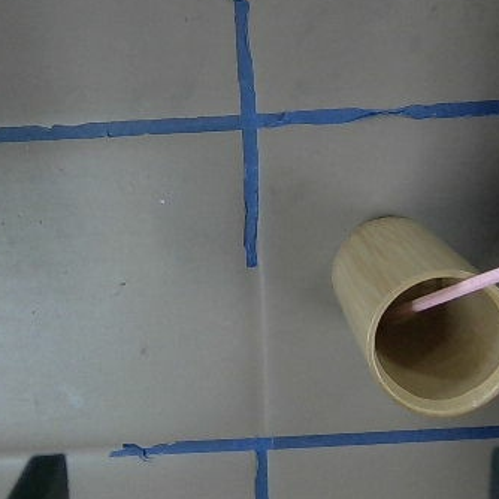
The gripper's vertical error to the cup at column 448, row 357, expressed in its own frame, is 5.2 cm down.
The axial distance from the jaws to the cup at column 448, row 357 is 25.8 cm.
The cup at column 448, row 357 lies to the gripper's right.
